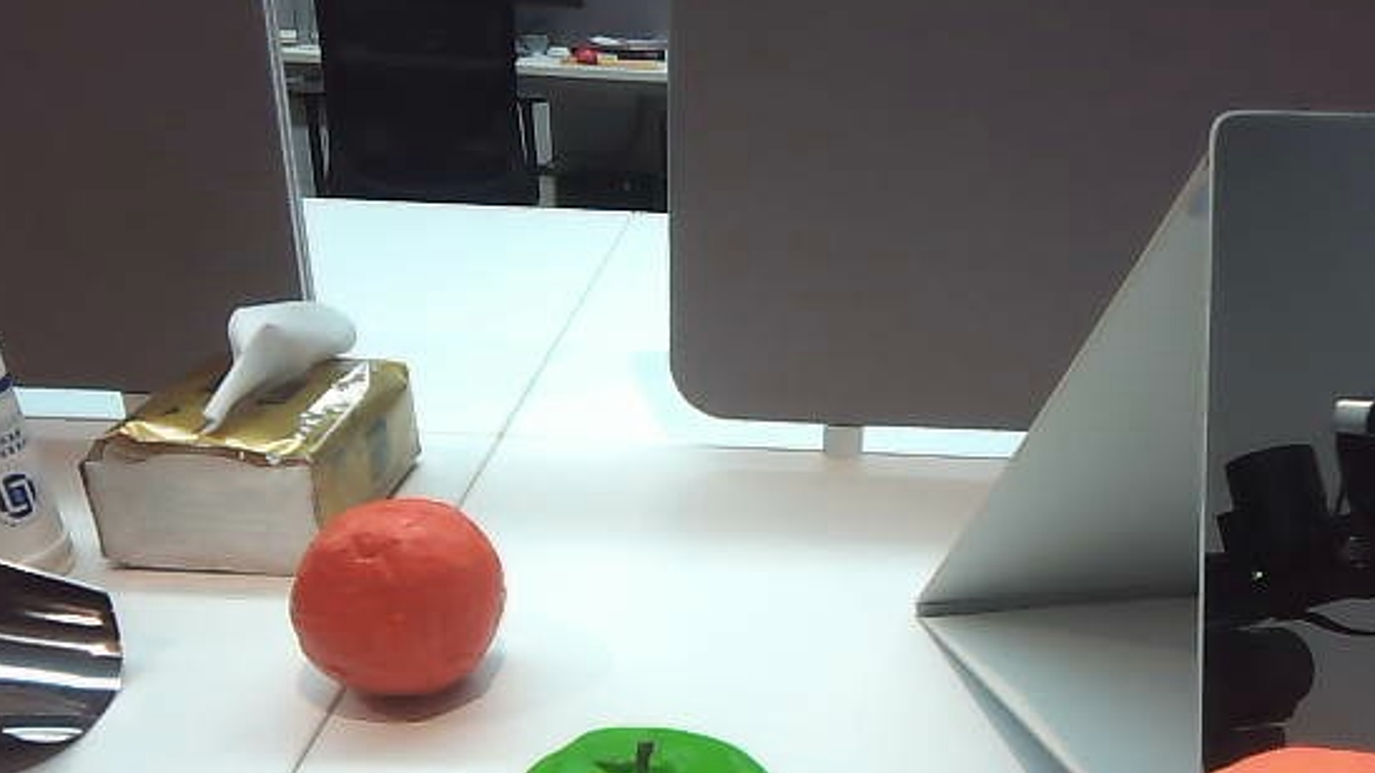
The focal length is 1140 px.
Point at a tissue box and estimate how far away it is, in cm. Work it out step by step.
Pixel: (237, 495)
Edges: (84, 477), (412, 462)
Size in the image = sqrt((412 - 84)**2 + (477 - 462)**2) = 328 px
True size ~ 15.1 cm
Depth = focal length * true size / size in the image = 1140 * 15.1 / 328 = 52.5 cm
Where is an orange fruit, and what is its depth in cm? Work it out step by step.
Pixel: (400, 593)
Edges: (397, 500), (397, 693)
Size in the image = 693 - 500 = 193 px
True size ~ 6.8 cm
Depth = focal length * true size / size in the image = 1140 * 6.8 / 193 = 40.2 cm
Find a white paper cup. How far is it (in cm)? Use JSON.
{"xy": [3, 518], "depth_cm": 47.1}
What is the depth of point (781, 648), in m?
0.467
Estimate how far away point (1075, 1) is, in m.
0.550
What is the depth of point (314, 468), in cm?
48.8
